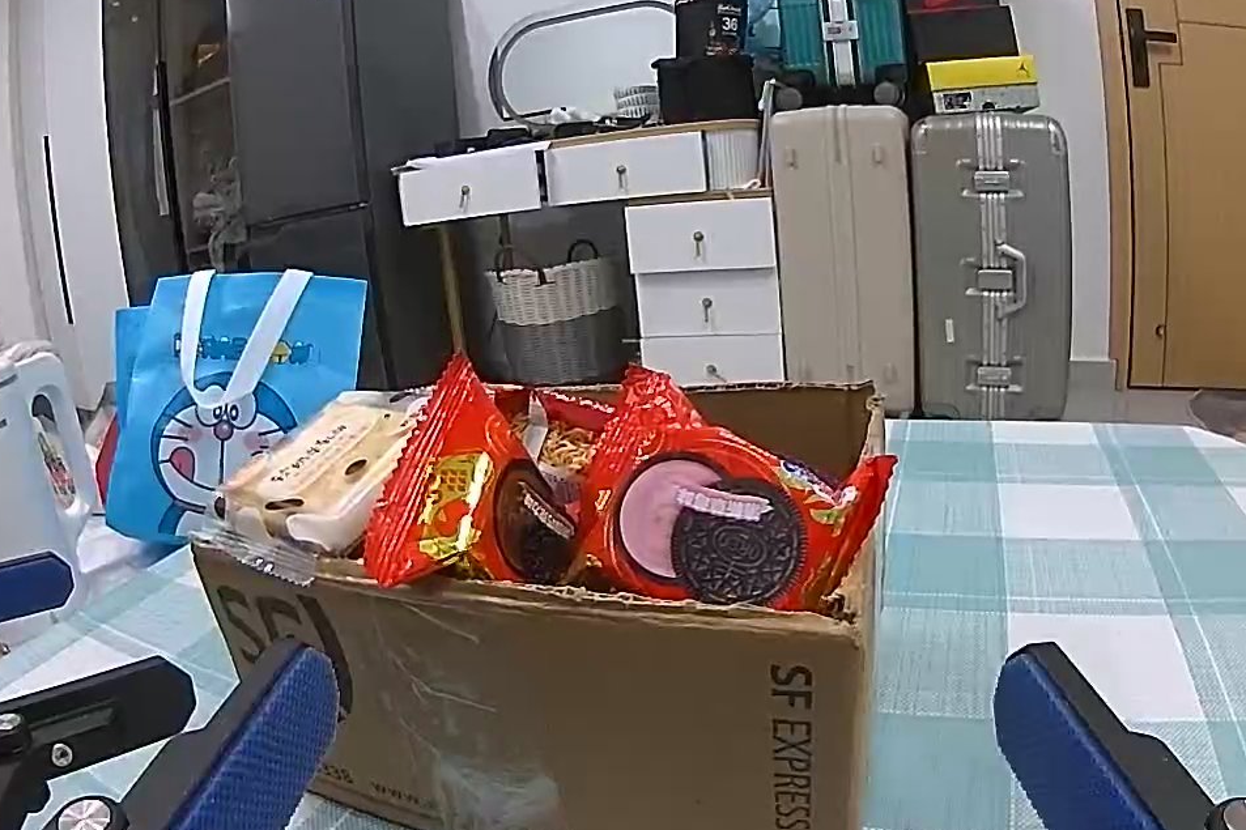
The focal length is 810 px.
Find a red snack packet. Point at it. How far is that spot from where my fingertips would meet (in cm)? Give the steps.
Where the fingertips would meet: pixel (673, 648), depth ≈ 12.9 cm
Red snack packet: pixel (690, 515), depth ≈ 19.0 cm
Forward = object depth - fingertip depth = 19.0 - 12.9 = 6.1 cm
Right of the fingertips ≈ 0.5 cm
Down from the fingertips ≈ -1.6 cm
Distance = sqrt(forward^2 + right^2 + down^2) = sqrt(6.1^2 + 0.5^2 + (-1.6)^2) = 6.3 cm
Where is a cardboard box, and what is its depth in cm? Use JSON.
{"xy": [625, 740], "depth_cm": 19.7}
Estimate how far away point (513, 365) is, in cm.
273.5
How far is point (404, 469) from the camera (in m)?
0.208
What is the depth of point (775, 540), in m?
0.186
